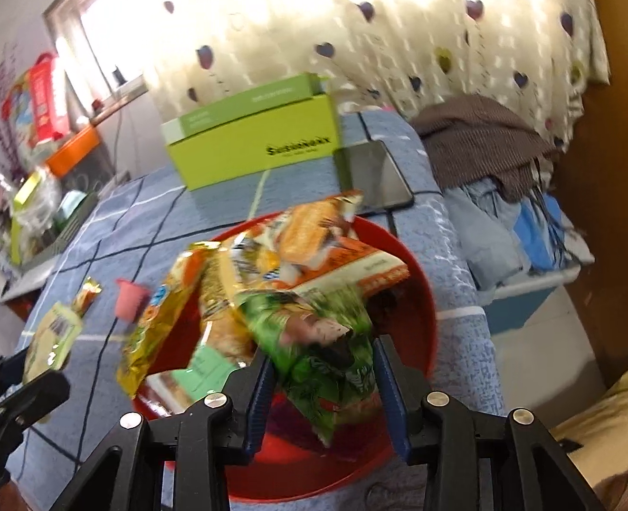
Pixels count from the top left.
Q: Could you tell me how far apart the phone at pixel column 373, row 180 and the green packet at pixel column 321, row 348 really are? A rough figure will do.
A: 26 cm
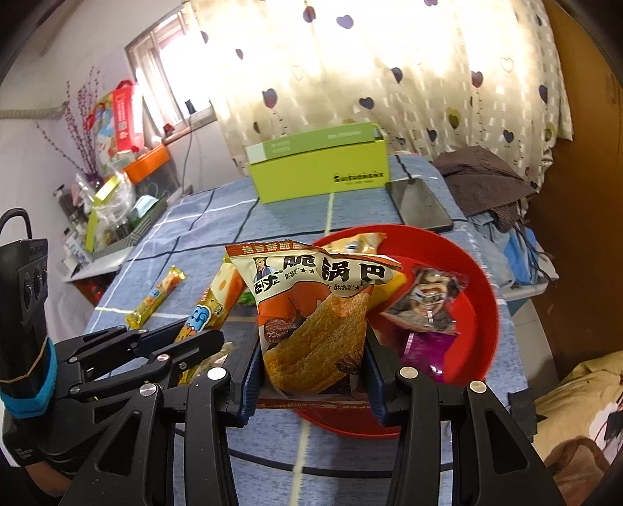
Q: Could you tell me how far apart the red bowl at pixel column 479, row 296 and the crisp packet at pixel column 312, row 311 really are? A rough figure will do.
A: 18 cm
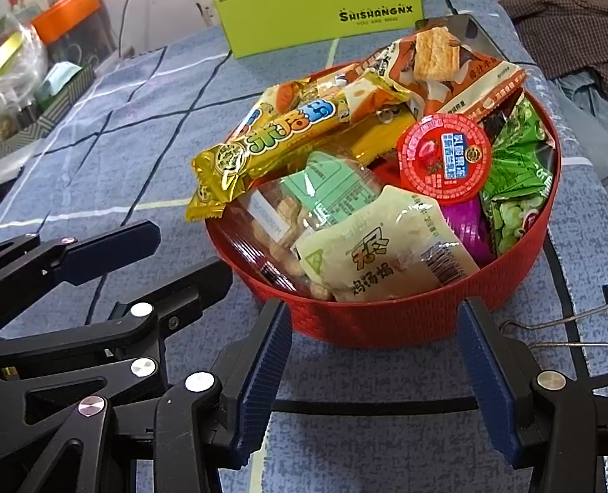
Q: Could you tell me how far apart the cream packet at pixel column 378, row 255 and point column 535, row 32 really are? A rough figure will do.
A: 56 cm
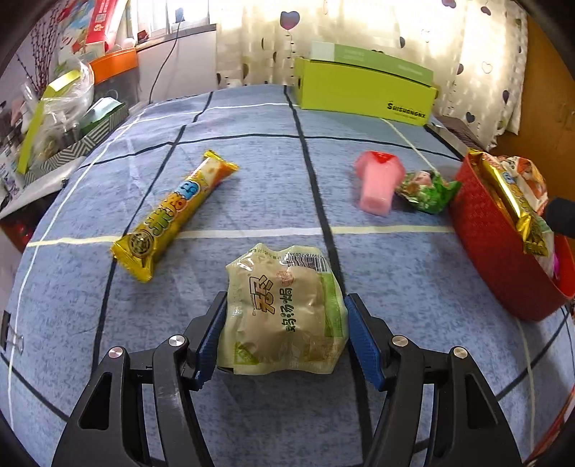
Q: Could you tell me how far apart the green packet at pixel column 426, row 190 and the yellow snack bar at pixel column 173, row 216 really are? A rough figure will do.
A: 19 cm
